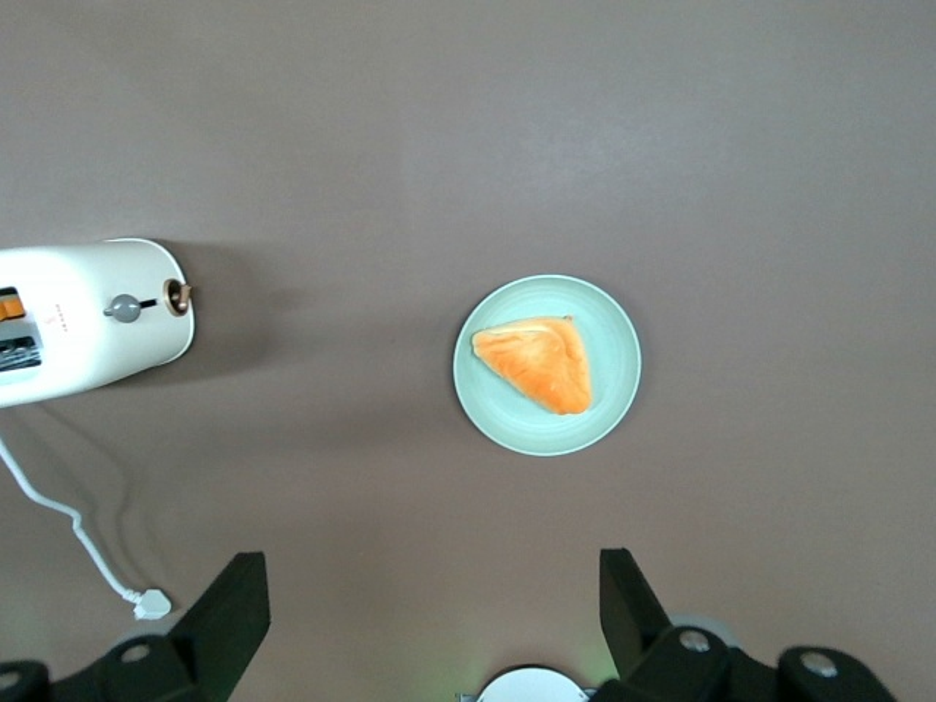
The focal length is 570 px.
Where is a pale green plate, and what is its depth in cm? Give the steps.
Position in the image: (614, 395)
Opposite edges: (452, 366), (641, 366)
Span in the image = 641 - 452 = 189 px
True span: about 20.2 cm
Depth = focal length * true span / span in the image = 570 * 20.2 / 189 = 60.9 cm
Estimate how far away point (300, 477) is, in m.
0.658
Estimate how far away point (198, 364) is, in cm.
63.2
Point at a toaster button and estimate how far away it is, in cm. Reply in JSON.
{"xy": [125, 307], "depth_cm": 47.6}
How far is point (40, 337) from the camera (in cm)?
46.5
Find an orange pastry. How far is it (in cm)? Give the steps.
Position in the image: (538, 361)
Opposite edges: (496, 373), (588, 361)
Span in the image = sqrt((588 - 496)^2 + (373 - 361)^2) = 93 px
True span: about 9.8 cm
Depth = focal length * true span / span in the image = 570 * 9.8 / 93 = 60.1 cm
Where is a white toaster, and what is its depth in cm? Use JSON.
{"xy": [88, 315], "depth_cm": 46.1}
